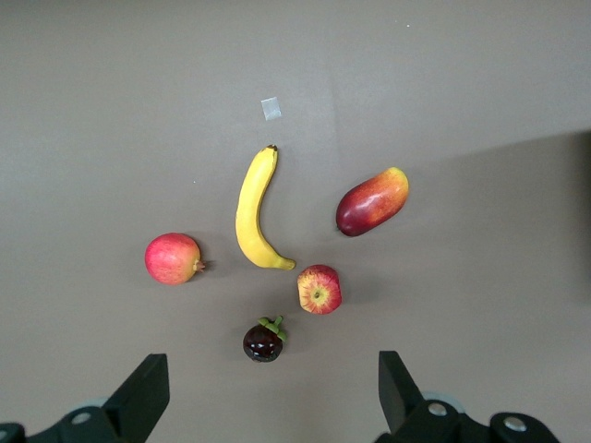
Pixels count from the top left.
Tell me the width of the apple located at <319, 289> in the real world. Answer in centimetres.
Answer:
Around 6.1 cm
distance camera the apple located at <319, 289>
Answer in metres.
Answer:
Around 0.507 m
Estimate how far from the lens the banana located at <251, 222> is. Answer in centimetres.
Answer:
Around 52.4 cm
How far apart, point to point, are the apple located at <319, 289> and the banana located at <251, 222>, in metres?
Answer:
Around 0.138 m
